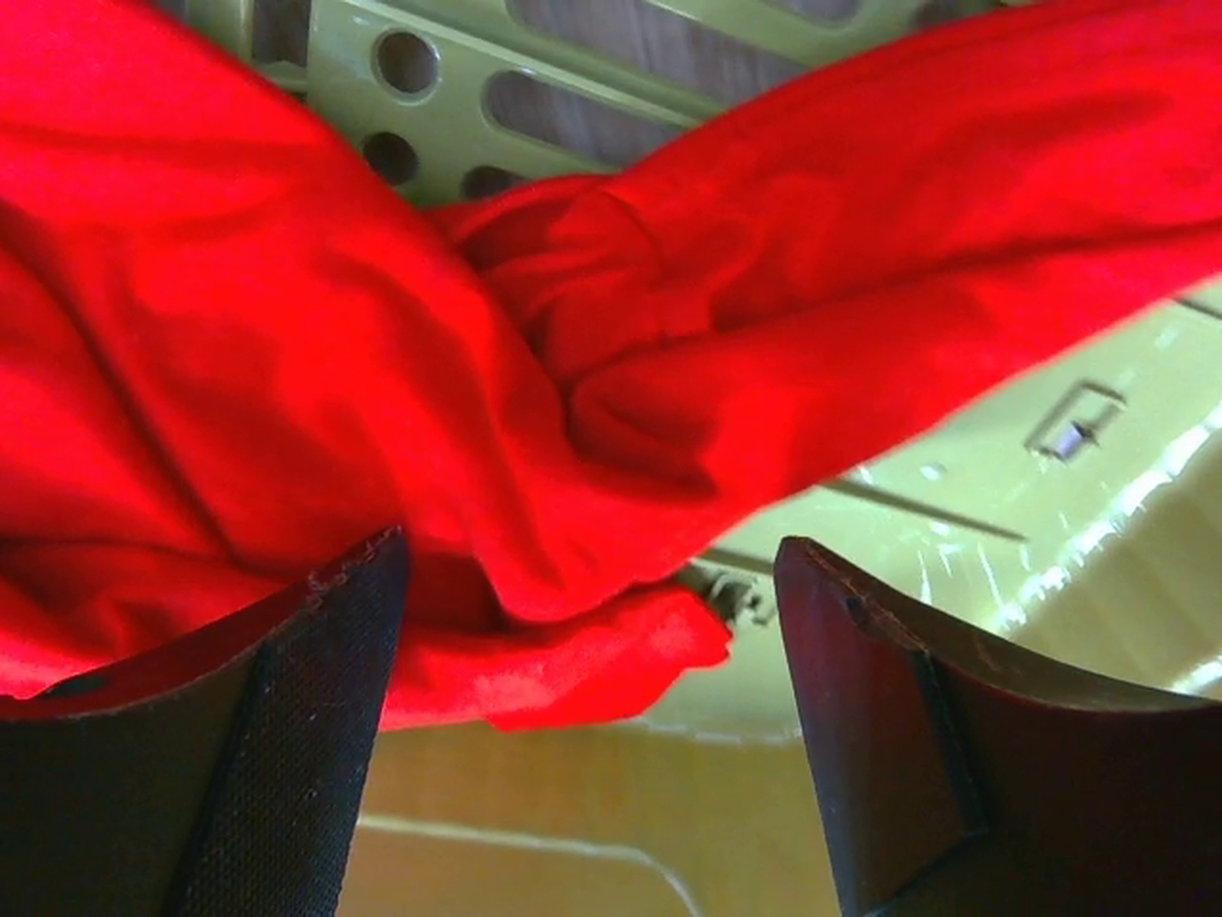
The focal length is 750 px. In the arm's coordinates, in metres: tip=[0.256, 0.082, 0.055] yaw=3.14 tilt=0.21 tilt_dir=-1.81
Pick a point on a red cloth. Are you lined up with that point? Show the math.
Red cloth: at (264, 363)
Where the gripper would land: (595, 554)
Gap right in the picture ≈ -0.053 m
Gap up in the picture ≈ 0.045 m
Picture right, in the arm's axes = (cos(yaw), sin(yaw)) = (cos(3.14), sin(3.14)) = (-1.000, 0.002)
Picture up, in the arm's axes = (-sin(yaw), cos(yaw)) = (-0.002, -1.000)
Move = gap right · picture right + gap up · picture up = -0.053 · (-1.000, 0.002) + 0.045 · (-0.002, -1.000) = (0.053, -0.045) m
Goal = tip + move = (0.256, 0.082) + (0.053, -0.045) = (0.309, 0.037) m
Distance to move = √(0.053² + (-0.045)²) = 0.070 m
Lined up (within 0.02 m)? 0.070 ≥ 0.02, so no
